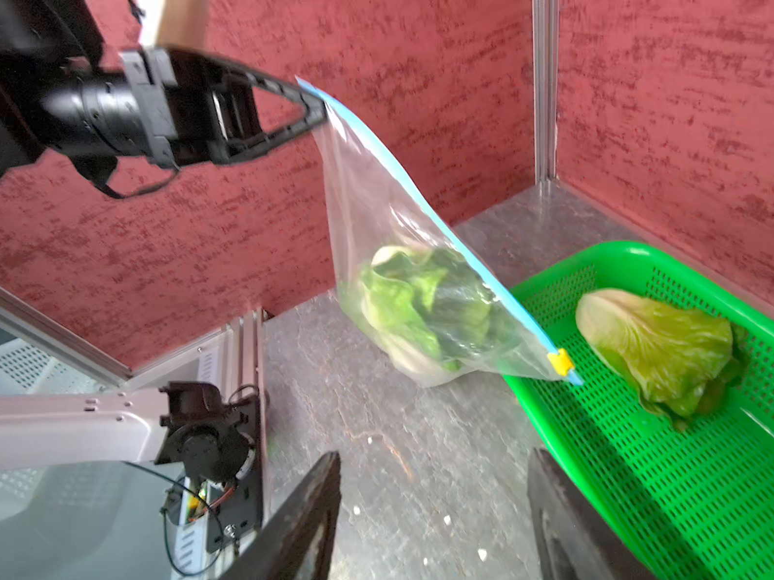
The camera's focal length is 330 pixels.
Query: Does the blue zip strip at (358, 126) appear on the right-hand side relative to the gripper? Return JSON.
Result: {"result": false}
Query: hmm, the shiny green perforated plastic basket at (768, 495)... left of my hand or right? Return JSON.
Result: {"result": "right"}
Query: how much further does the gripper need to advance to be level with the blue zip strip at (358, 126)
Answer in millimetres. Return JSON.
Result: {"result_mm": 196}
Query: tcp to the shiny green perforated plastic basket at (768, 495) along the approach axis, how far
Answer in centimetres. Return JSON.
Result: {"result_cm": 14.4}
